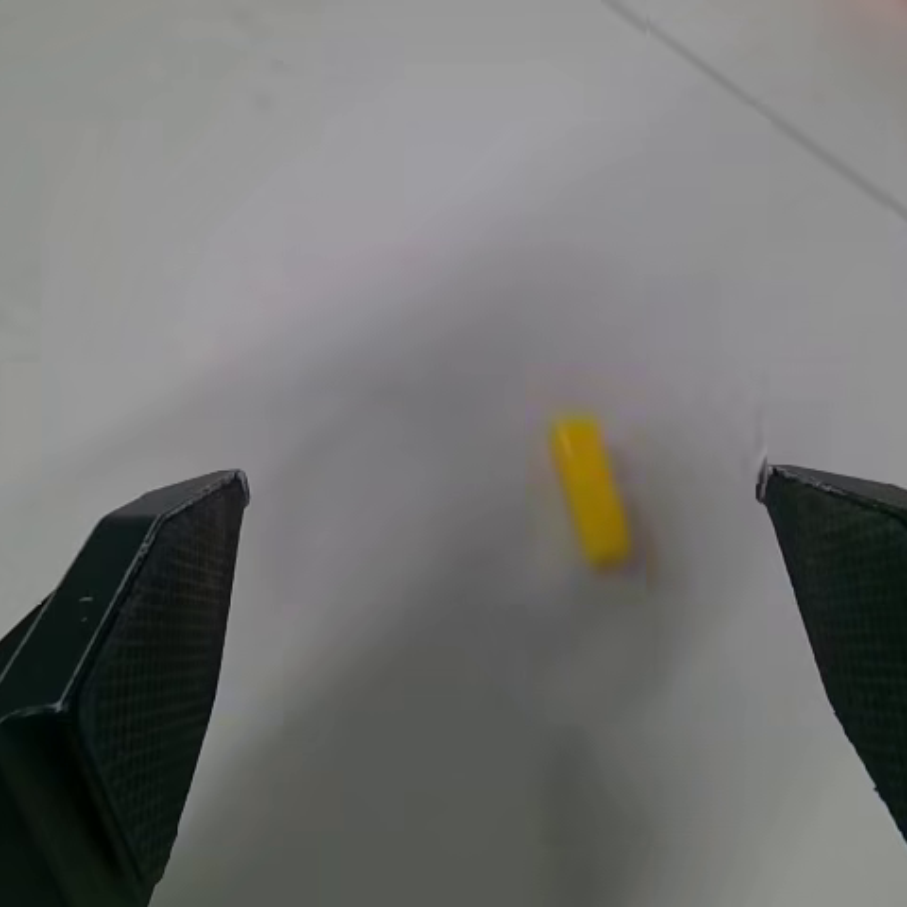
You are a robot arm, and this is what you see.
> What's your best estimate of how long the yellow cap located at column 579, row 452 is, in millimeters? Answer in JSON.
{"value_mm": 38}
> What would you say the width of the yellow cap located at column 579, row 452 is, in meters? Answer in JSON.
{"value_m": 0.012}
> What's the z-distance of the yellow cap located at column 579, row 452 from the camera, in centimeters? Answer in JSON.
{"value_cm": 18.0}
